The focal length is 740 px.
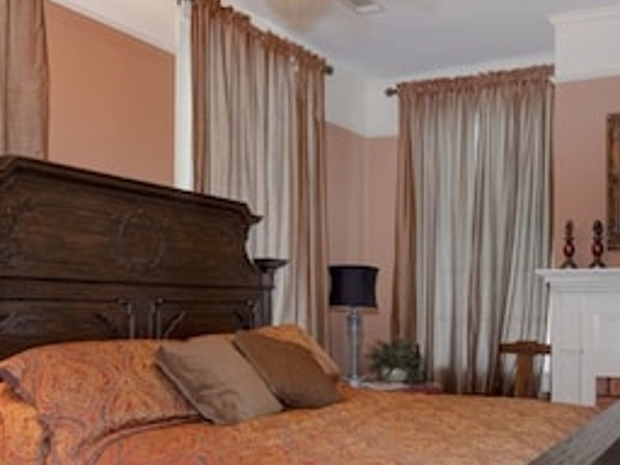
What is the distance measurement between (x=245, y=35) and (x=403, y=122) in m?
1.49

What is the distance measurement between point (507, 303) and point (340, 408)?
2284mm

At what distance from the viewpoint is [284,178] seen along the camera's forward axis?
4.88 metres

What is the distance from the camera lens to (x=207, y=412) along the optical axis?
8.84ft

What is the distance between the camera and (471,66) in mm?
5453

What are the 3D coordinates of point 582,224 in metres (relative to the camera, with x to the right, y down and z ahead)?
(1.73, -0.05, 4.55)

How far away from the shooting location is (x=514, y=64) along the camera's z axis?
5.28 meters

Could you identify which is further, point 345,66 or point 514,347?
point 345,66

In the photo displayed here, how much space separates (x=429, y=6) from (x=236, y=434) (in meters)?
3.00

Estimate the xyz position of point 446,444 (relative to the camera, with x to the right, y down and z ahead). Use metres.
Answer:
(0.43, 0.66, 2.25)

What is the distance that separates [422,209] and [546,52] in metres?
1.39

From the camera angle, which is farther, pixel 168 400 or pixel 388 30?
pixel 388 30

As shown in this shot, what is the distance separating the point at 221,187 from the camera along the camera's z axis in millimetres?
4337

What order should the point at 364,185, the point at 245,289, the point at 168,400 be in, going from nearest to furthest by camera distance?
the point at 168,400, the point at 245,289, the point at 364,185

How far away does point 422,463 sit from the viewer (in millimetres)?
1958

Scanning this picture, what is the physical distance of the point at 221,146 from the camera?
4.36 m

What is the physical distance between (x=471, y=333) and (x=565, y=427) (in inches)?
97.0

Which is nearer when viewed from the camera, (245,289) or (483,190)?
(245,289)

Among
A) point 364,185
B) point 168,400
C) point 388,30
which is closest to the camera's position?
point 168,400

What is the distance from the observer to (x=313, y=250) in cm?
507

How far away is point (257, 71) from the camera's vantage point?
469cm

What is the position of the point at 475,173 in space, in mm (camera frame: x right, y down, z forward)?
(1194, -417, 5234)

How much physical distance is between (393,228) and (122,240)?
2.70 meters
